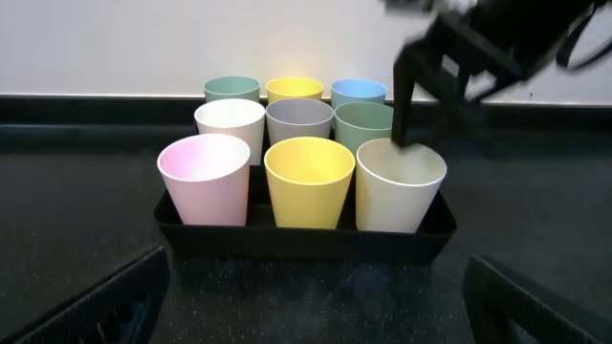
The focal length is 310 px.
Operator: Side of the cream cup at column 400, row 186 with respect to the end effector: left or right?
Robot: Right.
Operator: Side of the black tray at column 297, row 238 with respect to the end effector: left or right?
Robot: Left.
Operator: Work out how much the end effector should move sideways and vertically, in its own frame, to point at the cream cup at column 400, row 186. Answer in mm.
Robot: Right by 67 millimetres, then down by 40 millimetres.
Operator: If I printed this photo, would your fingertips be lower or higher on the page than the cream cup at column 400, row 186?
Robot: Lower.
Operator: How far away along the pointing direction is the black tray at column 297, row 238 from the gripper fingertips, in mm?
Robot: Approximately 137 millimetres.
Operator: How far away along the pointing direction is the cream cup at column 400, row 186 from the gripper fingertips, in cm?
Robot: Approximately 13.9 centimetres.
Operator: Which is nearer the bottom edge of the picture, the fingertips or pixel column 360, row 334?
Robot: Pixel column 360, row 334.
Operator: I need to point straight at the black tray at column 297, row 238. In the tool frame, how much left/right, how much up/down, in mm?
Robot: Left by 10 millimetres, then down by 91 millimetres.
